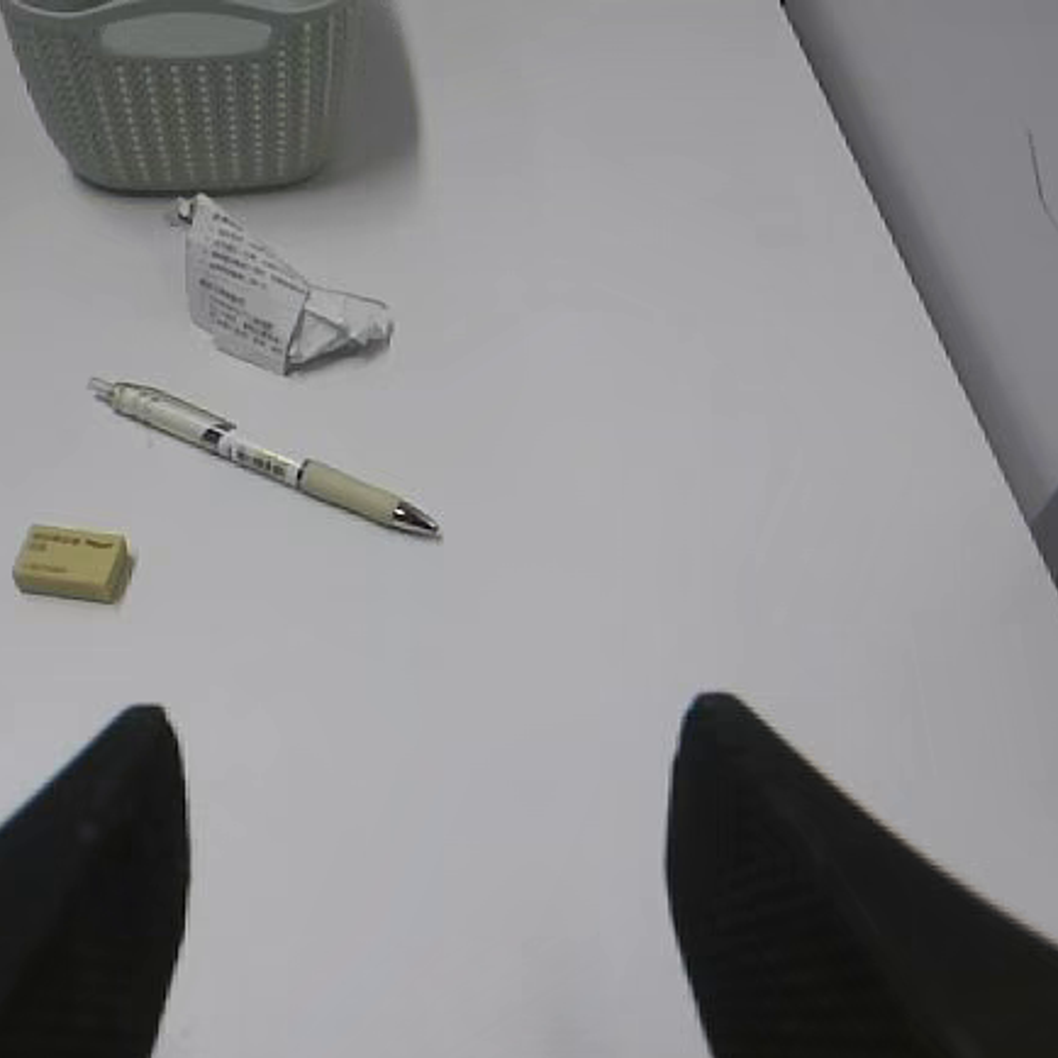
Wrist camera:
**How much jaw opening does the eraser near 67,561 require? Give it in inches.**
Just about 0.9 inches.

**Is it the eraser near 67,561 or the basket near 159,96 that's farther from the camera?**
The basket is the more distant one.

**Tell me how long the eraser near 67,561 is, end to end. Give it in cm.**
I make the eraser near 67,561 about 3.6 centimeters.

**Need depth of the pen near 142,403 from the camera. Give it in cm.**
Close to 44.6 centimeters.

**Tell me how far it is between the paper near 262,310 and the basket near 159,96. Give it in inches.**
Roughly 4.1 inches in a straight line.

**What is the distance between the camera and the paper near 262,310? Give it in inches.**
18.1 inches from the camera.

